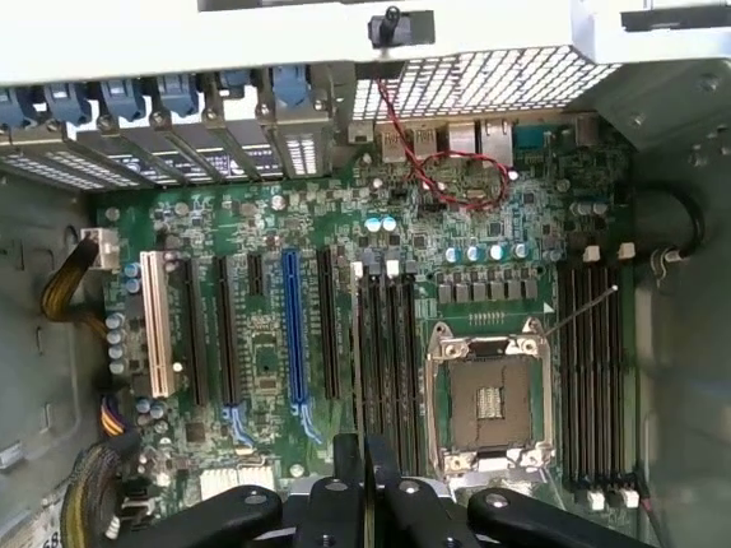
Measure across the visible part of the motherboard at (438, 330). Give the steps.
Actual size ≈ 31.8 cm
Opposite edges: (109, 337), (632, 326)
Size in pixels = √((632 − 109)² + (337 − 326)²) = 523 px
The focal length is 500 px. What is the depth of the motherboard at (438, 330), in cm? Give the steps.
Distance = focal length × actual size / size in pixels = 500 × 31.8 / 523 = 30.4 cm
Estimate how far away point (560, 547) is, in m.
0.09
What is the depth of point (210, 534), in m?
0.09
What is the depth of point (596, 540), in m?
0.09
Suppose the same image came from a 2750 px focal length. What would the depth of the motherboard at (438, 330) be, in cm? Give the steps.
Distance = focal length × actual size / size in pixels = 2750 × 31.8 / 523 = 167.2 cm
